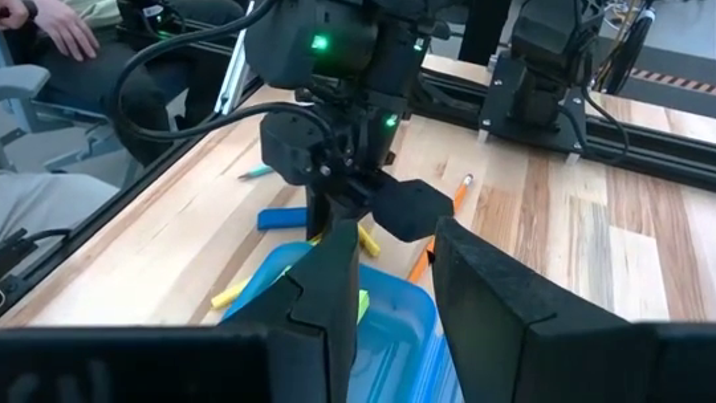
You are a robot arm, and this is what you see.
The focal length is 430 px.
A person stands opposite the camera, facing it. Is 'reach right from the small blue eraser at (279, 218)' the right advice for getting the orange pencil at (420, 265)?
No
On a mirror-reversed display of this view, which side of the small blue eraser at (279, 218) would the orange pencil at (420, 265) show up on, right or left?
Left
